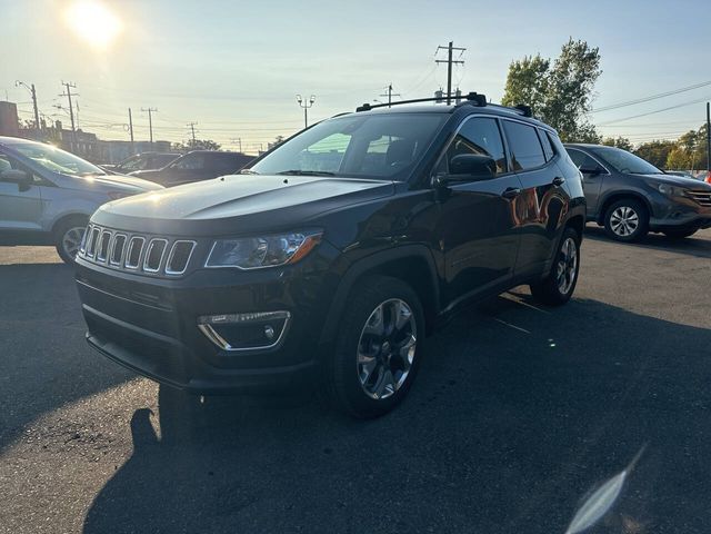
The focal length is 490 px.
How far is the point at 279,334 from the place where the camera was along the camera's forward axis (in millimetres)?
2326

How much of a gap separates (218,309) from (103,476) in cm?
103

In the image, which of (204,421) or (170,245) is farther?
(204,421)

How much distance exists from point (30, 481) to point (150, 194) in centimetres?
167

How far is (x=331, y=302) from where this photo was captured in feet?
8.00

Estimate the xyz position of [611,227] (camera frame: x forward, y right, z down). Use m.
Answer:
(9.54, 4.97, -0.77)

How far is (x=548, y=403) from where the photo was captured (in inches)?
122

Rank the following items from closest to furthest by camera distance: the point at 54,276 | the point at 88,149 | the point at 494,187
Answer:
the point at 494,187 → the point at 54,276 → the point at 88,149

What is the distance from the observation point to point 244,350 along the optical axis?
232 cm

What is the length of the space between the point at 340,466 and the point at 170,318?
111 centimetres

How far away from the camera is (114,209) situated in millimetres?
2811

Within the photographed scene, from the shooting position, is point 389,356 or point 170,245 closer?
point 170,245

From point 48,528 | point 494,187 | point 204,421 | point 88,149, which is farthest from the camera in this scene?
point 88,149

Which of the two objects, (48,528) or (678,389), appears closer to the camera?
(48,528)

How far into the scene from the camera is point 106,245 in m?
2.71

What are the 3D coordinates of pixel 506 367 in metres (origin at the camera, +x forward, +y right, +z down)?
(3.64, 1.11, 0.74)

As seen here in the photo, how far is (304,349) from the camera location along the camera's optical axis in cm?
239

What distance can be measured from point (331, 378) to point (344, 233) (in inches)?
30.1

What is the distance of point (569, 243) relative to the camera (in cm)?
516

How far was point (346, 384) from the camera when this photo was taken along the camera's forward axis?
2594 millimetres

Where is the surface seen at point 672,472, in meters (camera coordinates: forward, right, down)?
(2.43, 1.57, 1.01)

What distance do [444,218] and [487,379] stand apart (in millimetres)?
1192

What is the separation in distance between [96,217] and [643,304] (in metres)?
5.26
